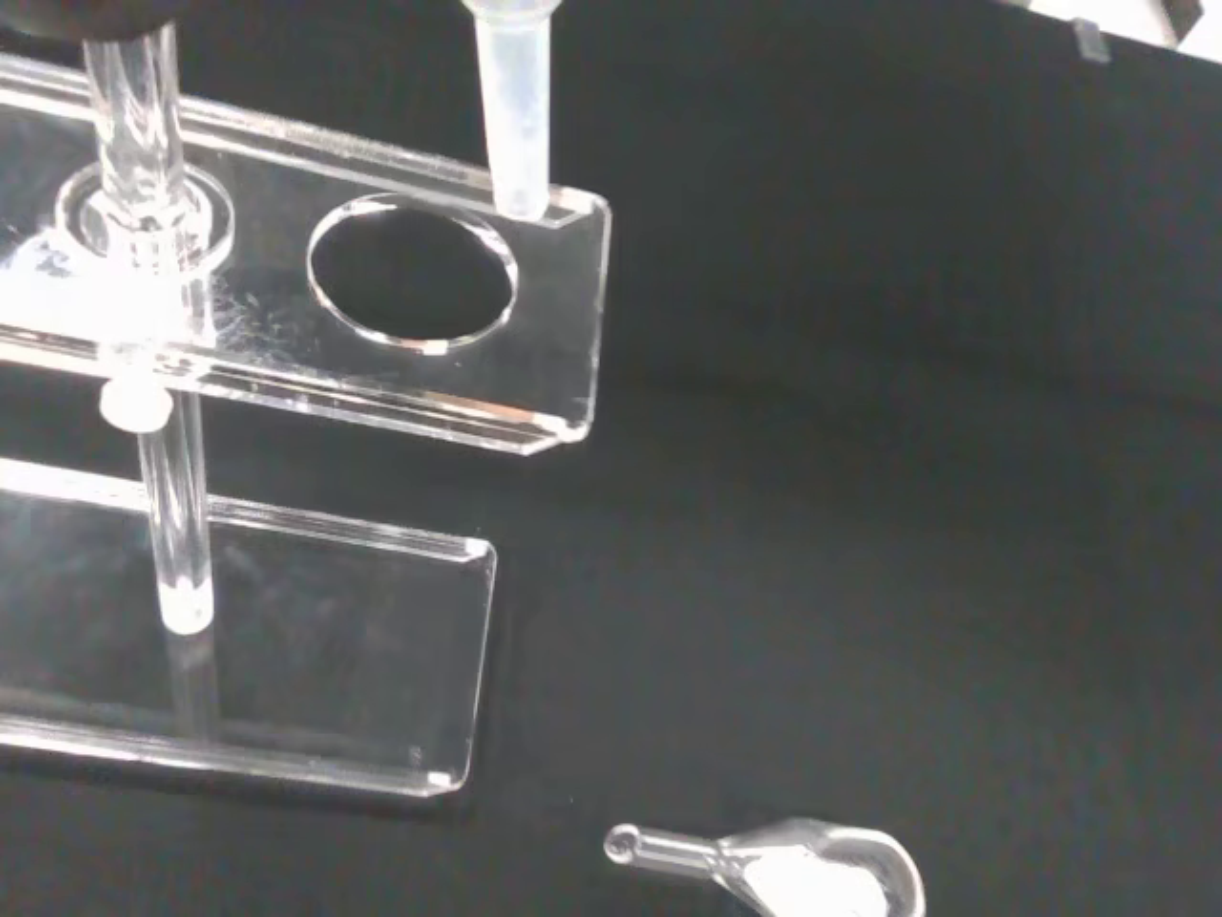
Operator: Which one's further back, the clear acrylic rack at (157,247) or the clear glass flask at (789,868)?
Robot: The clear glass flask.
